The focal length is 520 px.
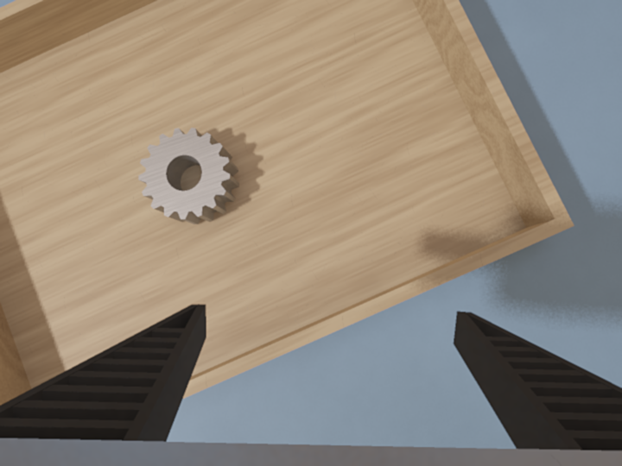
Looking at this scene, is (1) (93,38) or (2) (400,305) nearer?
(2) (400,305)

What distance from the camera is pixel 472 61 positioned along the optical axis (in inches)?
8.80

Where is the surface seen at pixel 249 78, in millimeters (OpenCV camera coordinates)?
(-31, -79, 263)

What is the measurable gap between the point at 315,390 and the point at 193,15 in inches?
7.86

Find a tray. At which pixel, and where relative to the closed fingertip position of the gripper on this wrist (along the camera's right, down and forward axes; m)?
(314, 143), offset (-0.003, -0.069, 0.120)

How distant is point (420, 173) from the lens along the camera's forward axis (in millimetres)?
252

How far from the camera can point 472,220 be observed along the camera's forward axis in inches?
9.76

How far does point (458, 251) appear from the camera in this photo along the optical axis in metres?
0.247

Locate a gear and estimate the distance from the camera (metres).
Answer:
(173,168), 0.247 metres

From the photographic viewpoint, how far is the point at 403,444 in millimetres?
243

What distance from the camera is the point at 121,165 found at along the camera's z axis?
263 millimetres

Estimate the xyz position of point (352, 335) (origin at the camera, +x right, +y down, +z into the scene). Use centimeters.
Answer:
(2.0, 4.9, 25.0)

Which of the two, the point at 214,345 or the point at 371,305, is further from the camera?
the point at 214,345

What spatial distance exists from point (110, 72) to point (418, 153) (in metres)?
0.164

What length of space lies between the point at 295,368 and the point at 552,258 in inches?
5.26

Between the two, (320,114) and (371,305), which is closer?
(371,305)

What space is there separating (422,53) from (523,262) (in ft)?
0.375

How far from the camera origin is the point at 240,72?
264 mm

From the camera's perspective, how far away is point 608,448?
0.084 m
